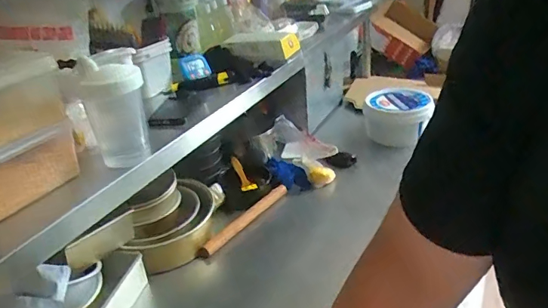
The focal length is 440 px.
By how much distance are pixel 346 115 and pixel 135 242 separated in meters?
0.990

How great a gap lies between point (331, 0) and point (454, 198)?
53.05 inches

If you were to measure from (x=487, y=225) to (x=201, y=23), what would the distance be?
2.889 feet

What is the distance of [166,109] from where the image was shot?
829 mm

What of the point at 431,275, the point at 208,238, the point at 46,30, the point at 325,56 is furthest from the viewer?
the point at 325,56

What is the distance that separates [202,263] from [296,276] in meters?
0.200

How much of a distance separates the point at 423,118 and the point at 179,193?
0.729m

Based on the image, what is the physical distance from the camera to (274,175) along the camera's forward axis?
1145 millimetres

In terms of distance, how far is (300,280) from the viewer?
926 mm

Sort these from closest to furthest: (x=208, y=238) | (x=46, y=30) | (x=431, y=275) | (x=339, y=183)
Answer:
(x=431, y=275) < (x=46, y=30) < (x=208, y=238) < (x=339, y=183)

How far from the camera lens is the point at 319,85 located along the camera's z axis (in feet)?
4.595

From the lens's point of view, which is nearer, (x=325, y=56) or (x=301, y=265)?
(x=301, y=265)

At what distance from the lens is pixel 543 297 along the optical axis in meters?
0.290

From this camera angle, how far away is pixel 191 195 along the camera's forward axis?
1.012m

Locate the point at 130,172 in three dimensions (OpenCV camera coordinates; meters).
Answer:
(-0.214, 0.028, 0.656)

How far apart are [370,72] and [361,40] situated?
137 millimetres

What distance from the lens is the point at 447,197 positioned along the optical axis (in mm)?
335

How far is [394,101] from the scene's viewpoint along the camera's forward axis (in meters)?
1.329

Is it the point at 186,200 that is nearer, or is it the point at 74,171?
the point at 74,171

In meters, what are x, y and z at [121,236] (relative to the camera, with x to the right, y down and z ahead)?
(-0.300, 0.162, 0.862)

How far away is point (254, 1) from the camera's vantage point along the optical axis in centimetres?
129.5

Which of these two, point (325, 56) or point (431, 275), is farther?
point (325, 56)

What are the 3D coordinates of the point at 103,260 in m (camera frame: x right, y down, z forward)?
(-0.318, 0.197, 0.817)
